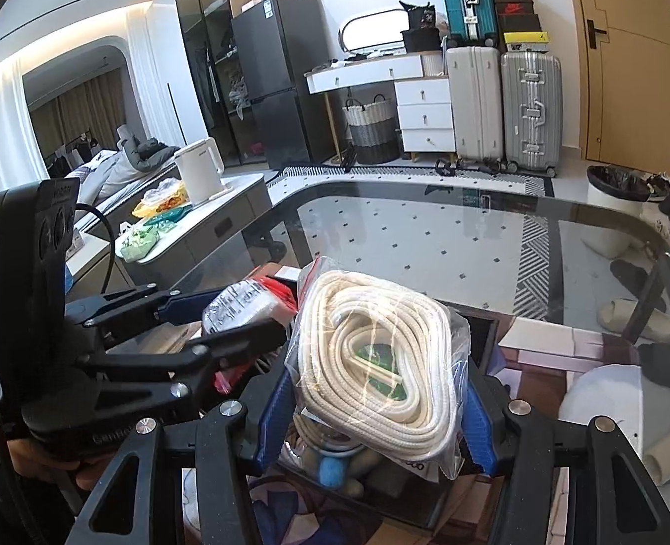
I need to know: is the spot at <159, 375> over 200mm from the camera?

no

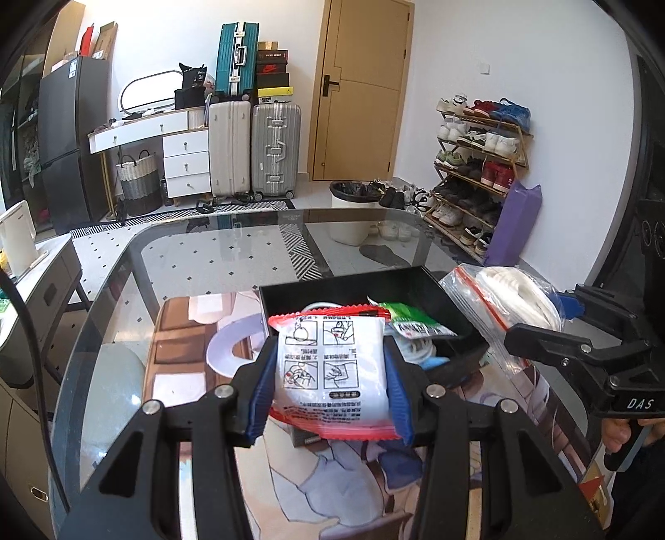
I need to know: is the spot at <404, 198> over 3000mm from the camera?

no

